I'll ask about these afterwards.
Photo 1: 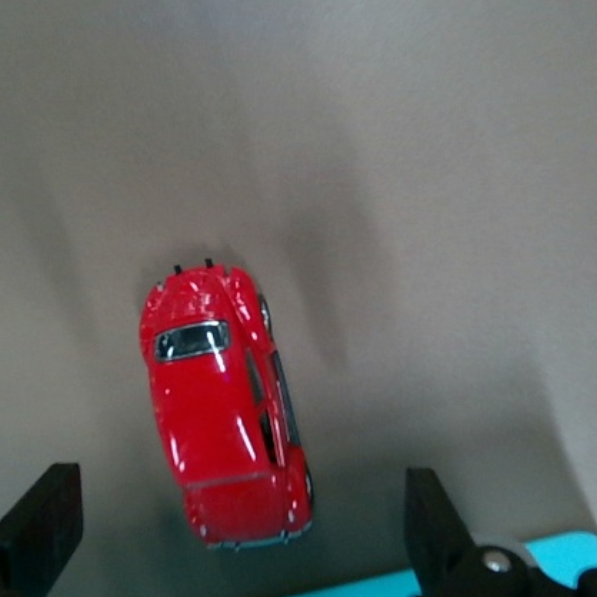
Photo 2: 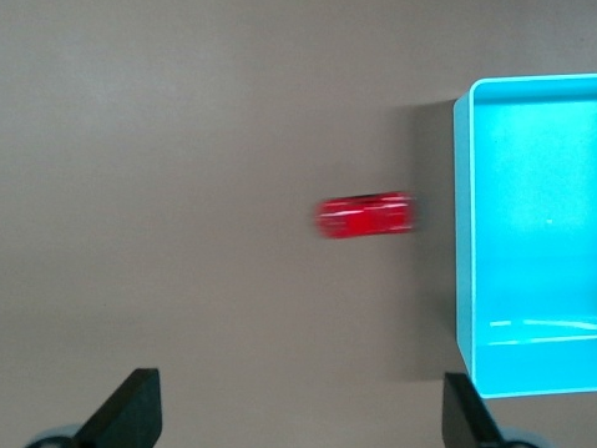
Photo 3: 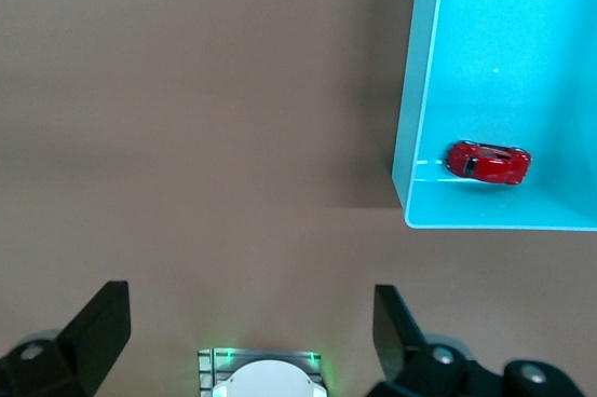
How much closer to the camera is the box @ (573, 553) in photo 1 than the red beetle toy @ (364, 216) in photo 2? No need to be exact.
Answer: 14 in
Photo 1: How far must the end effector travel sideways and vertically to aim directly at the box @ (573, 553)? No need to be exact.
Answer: 4 in to the right, 2 in down
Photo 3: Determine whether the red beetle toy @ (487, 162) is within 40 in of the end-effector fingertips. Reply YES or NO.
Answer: YES
